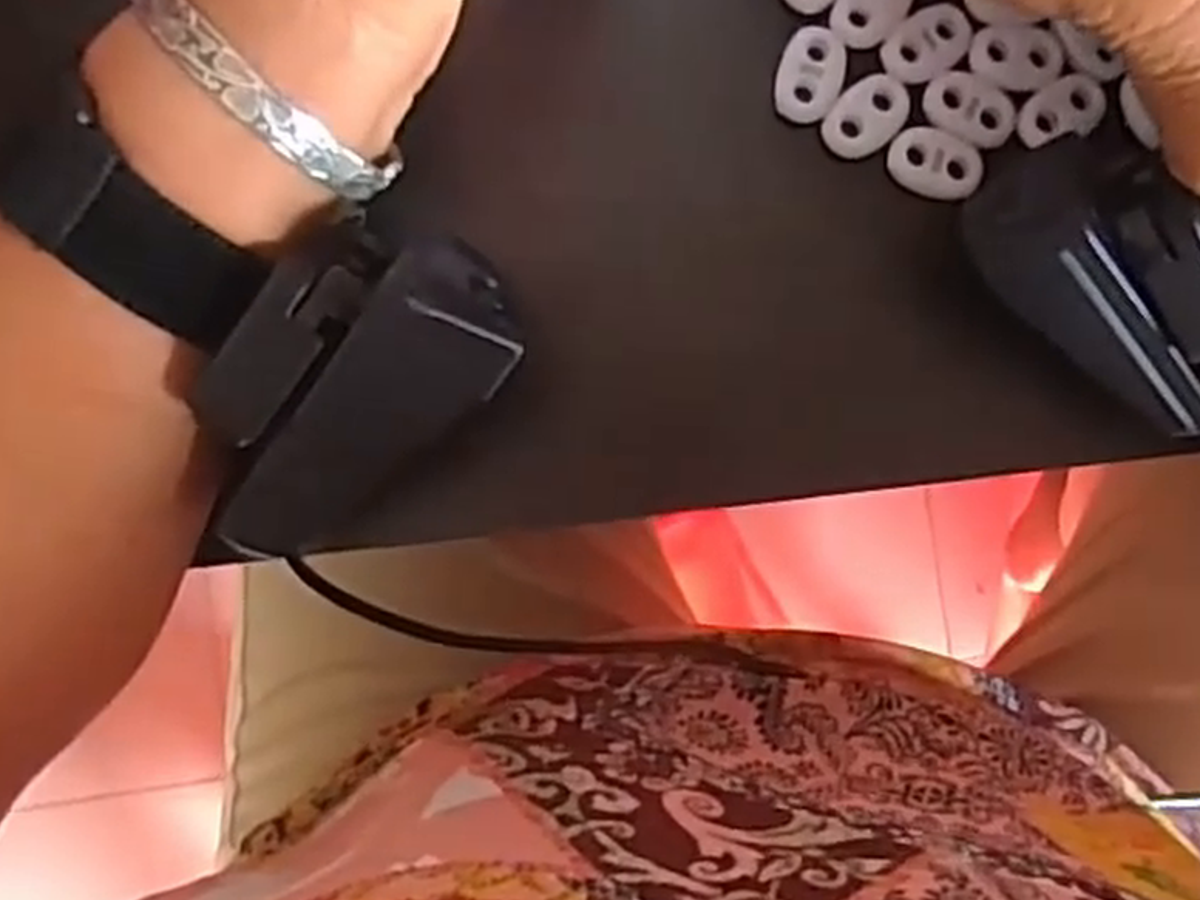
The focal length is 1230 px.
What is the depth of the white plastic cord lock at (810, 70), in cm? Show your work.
Opposite edges: (810, 25), (810, 126)
Real size ≈ 2.4 cm
Apparent size = 126 − 25 = 101 px
Distance from the camera = focal length × real size / apparent size = 1230 × 2.4 / 101 = 29.2 cm
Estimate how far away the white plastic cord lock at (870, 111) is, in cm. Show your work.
Opposite edges: (898, 81), (835, 155)
Real size ≈ 2.3 cm
Apparent size = √((898 − 835)² + (155 − 81)²) = 97 px
Distance from the camera = focal length × real size / apparent size = 1230 × 2.3 / 97 = 29.2 cm
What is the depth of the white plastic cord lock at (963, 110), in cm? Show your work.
Opposite edges: (926, 86), (1014, 129)
Real size ≈ 2.3 cm
Apparent size = √((1014 − 926)² + (129 − 86)²) = 98 px
Distance from the camera = focal length × real size / apparent size = 1230 × 2.3 / 98 = 28.9 cm
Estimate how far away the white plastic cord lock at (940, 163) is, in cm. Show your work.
Opposite edges: (885, 163), (983, 163)
Real size ≈ 2.3 cm
Apparent size = 983 − 885 = 98 px
Distance from the camera = focal length × real size / apparent size = 1230 × 2.3 / 98 = 28.9 cm
